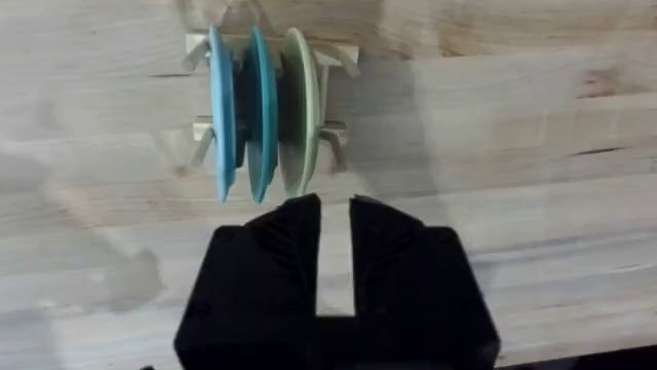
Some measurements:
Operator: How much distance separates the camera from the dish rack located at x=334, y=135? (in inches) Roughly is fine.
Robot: 13 in
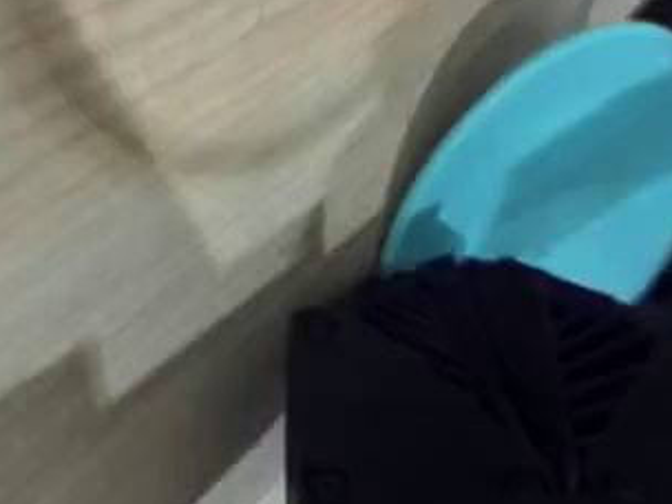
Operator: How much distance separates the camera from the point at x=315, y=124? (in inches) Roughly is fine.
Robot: 6 in
